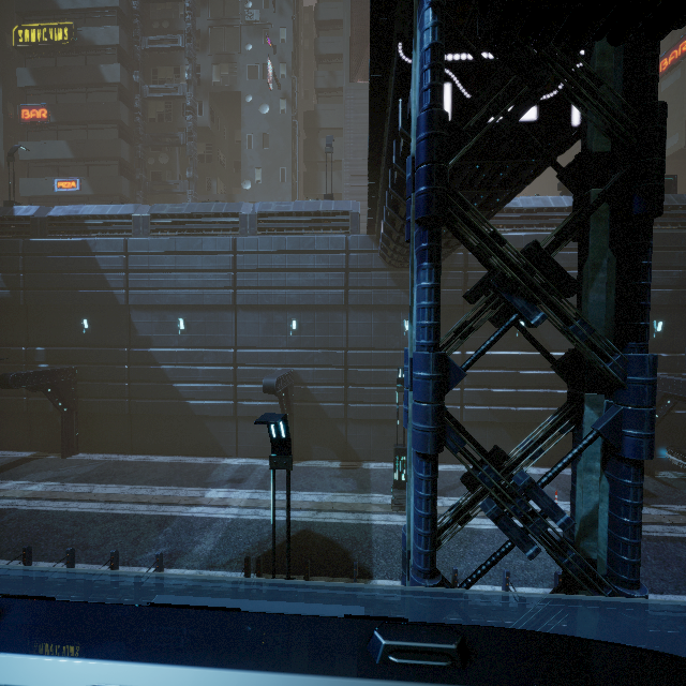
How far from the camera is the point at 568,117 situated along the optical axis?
560 centimetres

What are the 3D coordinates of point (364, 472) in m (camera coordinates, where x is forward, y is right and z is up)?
(16.94, 1.09, -6.38)

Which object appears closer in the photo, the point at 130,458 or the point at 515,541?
the point at 515,541

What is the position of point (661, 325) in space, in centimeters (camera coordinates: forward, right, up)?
(1703, 1583, 88)

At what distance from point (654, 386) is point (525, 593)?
798 cm

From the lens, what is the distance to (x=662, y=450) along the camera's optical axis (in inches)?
682

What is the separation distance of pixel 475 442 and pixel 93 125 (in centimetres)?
3814

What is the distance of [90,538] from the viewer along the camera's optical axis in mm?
11438

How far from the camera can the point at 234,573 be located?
9.81 m

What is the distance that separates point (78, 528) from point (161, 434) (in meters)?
7.22

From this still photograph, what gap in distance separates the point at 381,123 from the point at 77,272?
18.9m

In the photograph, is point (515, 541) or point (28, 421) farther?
point (28, 421)

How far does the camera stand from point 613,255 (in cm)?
454

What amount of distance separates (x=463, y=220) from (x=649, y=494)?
57.6 feet

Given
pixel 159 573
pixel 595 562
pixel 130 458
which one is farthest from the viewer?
pixel 130 458

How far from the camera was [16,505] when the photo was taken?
534 inches

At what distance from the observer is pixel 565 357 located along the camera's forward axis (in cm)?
536

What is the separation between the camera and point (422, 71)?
173 inches

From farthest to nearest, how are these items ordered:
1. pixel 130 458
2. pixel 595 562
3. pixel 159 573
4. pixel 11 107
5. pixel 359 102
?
1. pixel 11 107
2. pixel 359 102
3. pixel 130 458
4. pixel 159 573
5. pixel 595 562

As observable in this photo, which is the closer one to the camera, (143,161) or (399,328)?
(399,328)

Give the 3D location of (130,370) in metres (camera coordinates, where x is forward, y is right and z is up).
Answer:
(18.78, -11.65, -1.50)

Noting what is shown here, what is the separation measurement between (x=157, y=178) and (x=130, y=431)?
78.6 feet

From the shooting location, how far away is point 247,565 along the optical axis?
8.53m
